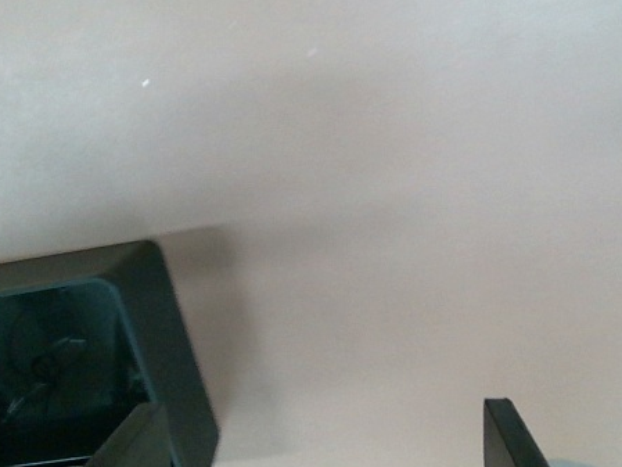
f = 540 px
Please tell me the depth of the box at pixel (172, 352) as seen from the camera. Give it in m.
It's 0.465 m away.

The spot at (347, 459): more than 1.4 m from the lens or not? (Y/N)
N

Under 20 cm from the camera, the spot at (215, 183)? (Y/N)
N

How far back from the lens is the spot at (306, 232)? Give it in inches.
18.5 in or so.

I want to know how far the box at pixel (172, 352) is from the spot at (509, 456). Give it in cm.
Approximately 38.4 cm.

